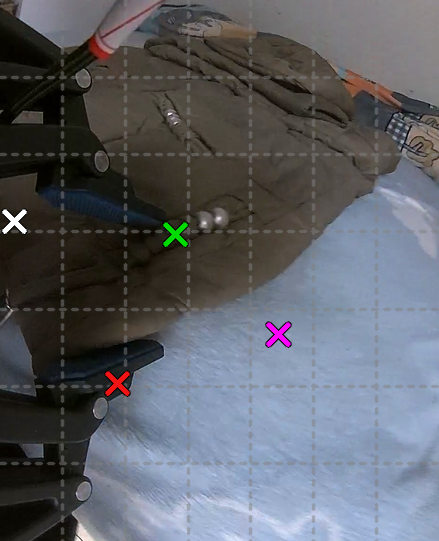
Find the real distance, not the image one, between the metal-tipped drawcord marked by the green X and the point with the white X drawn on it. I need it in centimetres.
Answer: 9.3
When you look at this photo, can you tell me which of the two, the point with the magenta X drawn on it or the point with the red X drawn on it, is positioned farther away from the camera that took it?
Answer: point with the magenta X drawn on it
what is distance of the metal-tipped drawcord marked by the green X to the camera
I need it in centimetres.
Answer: 13.5
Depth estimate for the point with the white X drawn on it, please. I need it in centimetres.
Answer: 13.0
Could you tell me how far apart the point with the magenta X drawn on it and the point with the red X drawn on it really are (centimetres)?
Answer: 8.7
